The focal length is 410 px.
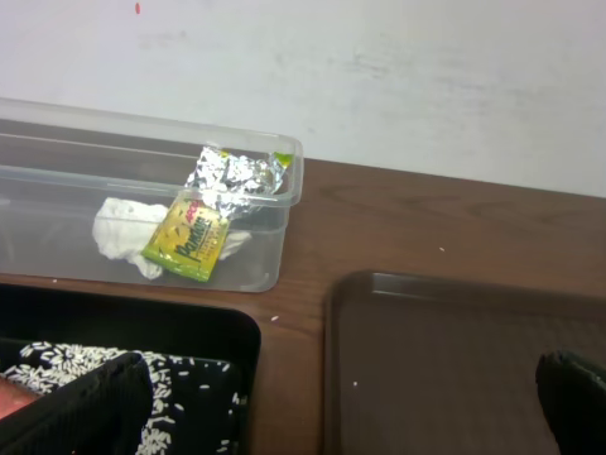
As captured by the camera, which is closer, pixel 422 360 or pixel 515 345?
pixel 422 360

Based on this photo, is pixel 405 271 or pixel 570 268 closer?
pixel 405 271

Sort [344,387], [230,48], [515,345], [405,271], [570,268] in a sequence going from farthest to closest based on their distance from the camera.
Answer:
[230,48] → [570,268] → [405,271] → [515,345] → [344,387]

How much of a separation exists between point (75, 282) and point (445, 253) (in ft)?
1.16

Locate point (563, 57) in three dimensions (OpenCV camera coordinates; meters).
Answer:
(0.356, -0.233, 0.524)

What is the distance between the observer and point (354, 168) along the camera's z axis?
60.4cm

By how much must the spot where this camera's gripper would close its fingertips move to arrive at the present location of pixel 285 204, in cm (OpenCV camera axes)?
(-2.0, -5.1, 21.0)

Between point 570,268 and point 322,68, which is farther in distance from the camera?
point 322,68

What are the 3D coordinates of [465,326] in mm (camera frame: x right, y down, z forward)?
(142, 87, 345)

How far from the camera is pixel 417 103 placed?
0.57 m

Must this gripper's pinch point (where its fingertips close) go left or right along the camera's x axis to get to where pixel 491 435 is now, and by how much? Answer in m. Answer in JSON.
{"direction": "right", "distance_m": 0.117}

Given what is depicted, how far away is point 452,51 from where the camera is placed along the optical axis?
529 millimetres

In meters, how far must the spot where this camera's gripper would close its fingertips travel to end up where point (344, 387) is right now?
0.20

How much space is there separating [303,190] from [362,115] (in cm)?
14.8

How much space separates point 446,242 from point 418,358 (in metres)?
0.19

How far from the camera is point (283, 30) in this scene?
1.726ft

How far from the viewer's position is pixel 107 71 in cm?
55.9

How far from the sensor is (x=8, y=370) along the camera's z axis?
0.882 ft

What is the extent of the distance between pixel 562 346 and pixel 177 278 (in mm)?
332

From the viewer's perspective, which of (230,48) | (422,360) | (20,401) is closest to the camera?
(20,401)

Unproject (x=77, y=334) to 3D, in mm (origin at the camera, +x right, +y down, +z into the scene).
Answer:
(-150, 72, 289)

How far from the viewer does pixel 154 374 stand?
0.28 meters

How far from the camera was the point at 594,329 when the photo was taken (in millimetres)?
357

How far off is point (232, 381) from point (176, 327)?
5.3 centimetres

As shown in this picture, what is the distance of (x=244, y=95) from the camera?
22.41 inches

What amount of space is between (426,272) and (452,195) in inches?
8.08

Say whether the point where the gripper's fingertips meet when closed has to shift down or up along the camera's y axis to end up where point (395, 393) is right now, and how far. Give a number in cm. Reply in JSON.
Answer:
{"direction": "down", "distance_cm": 8.2}
